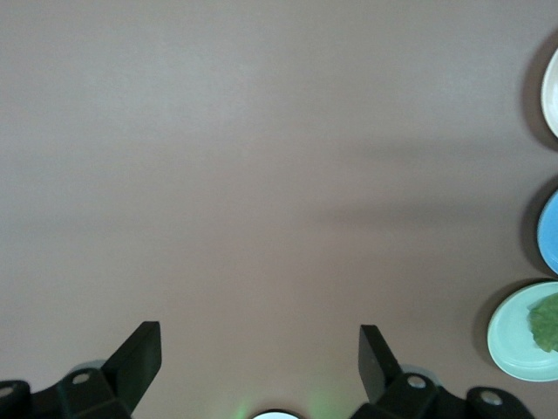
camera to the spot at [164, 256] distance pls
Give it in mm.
591 millimeters from the camera.
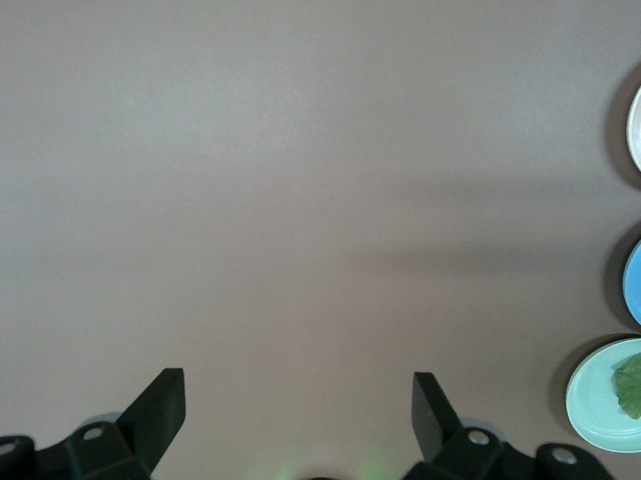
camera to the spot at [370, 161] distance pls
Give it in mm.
541 millimeters from the camera.
